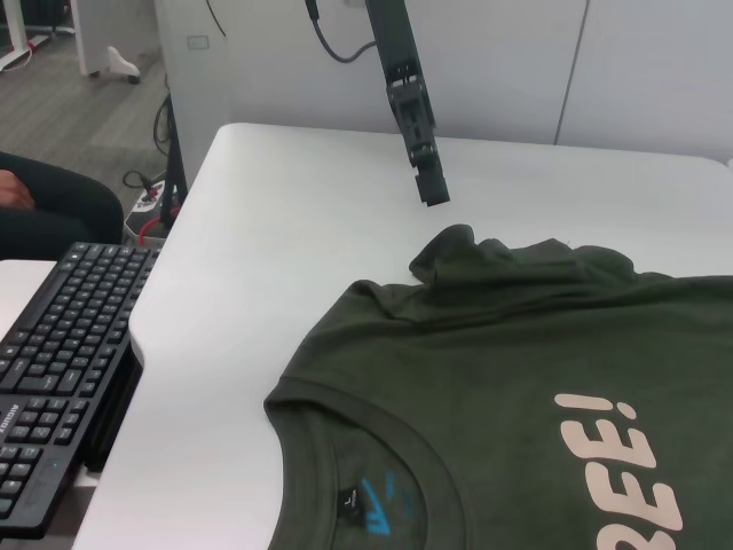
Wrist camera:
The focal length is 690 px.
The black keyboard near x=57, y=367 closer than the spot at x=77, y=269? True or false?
True
